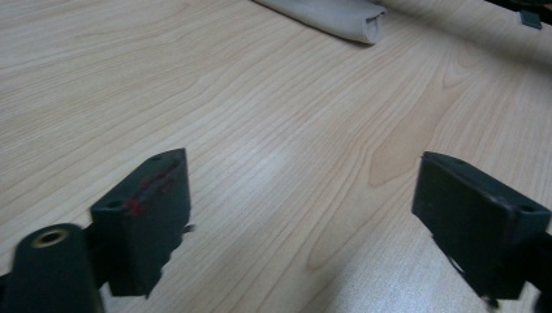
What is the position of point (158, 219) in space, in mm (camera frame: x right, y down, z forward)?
(-31, 16, 73)

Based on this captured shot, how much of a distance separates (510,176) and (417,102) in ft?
0.244

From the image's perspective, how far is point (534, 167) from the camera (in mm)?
177

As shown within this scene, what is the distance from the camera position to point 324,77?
0.211m

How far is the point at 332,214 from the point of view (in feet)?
0.457

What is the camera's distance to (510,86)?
0.771 feet

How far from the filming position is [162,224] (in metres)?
0.075

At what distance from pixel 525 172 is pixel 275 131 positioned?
0.156m

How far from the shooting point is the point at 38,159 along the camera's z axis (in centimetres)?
13.8

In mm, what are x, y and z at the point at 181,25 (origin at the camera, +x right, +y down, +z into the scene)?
(-79, -109, 234)

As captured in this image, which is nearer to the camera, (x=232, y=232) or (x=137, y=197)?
(x=137, y=197)

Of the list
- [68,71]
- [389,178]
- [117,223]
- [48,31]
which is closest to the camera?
[117,223]

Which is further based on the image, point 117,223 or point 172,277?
point 172,277

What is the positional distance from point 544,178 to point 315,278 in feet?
0.532

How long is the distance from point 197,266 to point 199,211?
25mm

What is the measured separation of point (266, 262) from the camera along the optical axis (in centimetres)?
12.0

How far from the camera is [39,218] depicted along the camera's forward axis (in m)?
0.120

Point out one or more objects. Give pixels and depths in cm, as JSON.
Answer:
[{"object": "beige glove", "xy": [326, 16], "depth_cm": 25.7}]
